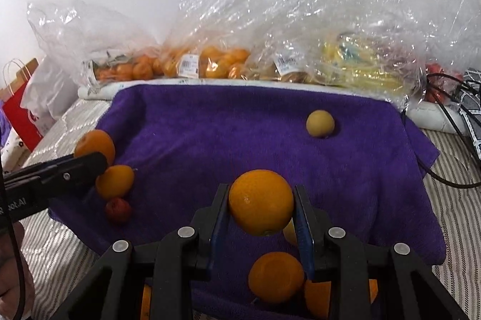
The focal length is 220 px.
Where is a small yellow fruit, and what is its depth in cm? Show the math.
Location: (320, 124)
Edges: (305, 124), (335, 124)
Apparent size = 335 - 305 = 30 px
Physical size ≈ 2.9 cm
Distance from the camera = focal length * physical size / apparent size = 220 * 2.9 / 30 = 21.3 cm
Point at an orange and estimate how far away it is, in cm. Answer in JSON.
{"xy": [261, 201], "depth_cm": 9.8}
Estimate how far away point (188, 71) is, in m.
0.33
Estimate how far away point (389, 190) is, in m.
0.15
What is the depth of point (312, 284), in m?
0.10
